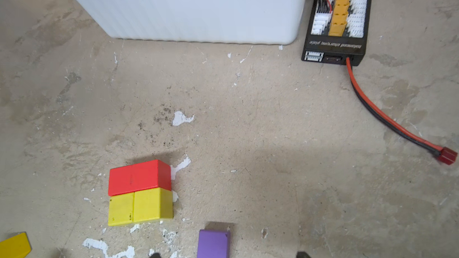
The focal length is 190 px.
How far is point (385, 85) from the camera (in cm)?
21.4
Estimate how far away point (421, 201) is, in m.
0.18
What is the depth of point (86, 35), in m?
0.35
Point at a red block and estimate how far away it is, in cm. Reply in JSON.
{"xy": [138, 177], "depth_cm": 20.6}
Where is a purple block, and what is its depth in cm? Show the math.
Location: (212, 247)
Opposite edges: (197, 246), (229, 249)
Apparent span = √((229 - 197)² + (249 - 246)²) = 32 px
True span ≈ 3.2 cm
Depth = focal length × true span / apparent span = 190 × 3.2 / 32 = 19.0 cm
